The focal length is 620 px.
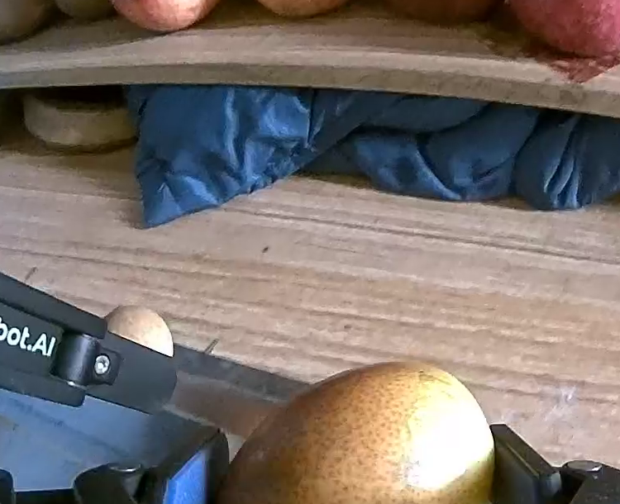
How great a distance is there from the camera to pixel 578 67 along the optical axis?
23.6 centimetres

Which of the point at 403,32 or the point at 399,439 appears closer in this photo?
the point at 399,439

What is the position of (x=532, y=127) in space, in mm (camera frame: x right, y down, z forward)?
(100, -57, 263)

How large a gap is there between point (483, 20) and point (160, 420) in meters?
0.226

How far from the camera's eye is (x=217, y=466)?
125mm

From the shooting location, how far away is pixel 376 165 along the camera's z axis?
0.956ft

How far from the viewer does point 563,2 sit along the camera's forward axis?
0.217 metres

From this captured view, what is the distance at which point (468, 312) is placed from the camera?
0.778ft

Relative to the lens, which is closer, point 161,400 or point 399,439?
point 399,439

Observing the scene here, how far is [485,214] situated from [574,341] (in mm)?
80

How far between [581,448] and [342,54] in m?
0.190

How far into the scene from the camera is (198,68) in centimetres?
28.7

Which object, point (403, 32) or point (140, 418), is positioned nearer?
point (140, 418)

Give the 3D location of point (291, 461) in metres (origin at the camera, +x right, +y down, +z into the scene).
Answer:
(-0.004, 0.040, 0.113)

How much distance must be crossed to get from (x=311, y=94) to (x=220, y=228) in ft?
0.253

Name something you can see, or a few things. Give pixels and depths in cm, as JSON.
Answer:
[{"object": "pear", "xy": [352, 486], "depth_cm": 10.7}]

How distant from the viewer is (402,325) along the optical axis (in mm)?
238

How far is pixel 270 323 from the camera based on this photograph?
0.817 feet
